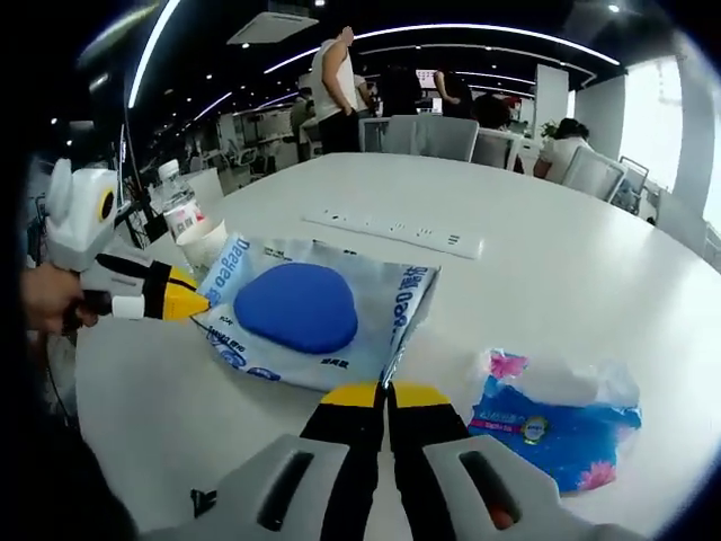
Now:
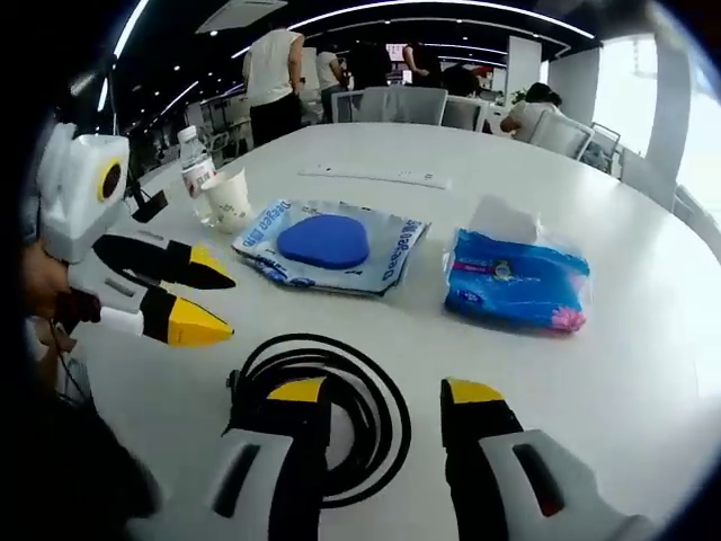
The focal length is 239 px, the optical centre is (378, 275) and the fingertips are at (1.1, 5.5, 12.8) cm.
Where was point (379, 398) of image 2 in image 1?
out of view
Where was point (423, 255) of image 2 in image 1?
[433, 359]
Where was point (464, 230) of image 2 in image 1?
[494, 380]
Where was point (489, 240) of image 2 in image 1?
[528, 400]
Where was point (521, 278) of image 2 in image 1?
[555, 438]
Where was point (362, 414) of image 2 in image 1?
out of view
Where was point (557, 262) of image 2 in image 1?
[607, 418]
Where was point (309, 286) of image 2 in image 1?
[273, 381]
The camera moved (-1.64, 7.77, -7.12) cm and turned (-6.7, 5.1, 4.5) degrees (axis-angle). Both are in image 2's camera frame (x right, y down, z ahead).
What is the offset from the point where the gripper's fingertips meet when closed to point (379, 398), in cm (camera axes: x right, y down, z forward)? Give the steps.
Match in image 1: out of view, so can't triangulate
Depth by eye ≈ 14.4 cm
Right of the camera ≈ 0.0 cm
Down from the camera ≈ 8.2 cm
Offset = (right, down, depth) − fingertips = (0.0, 8.2, 14.4) − (1.1, 5.5, 12.8) = (-1.1, 2.7, 1.6) cm
Between the fingers? no
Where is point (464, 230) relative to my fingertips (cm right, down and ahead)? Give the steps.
Match in image 1: (494, 380)
Lens distortion: too large to triangulate
Depth by eye ≈ 19.4 cm
Right of the camera ≈ 7.4 cm
Down from the camera ≈ -3.9 cm
Offset = (right, down, depth) − fingertips = (7.4, -3.9, 19.4) − (1.1, 5.5, 12.8) = (6.3, -9.4, 6.6) cm
Between the fingers? no
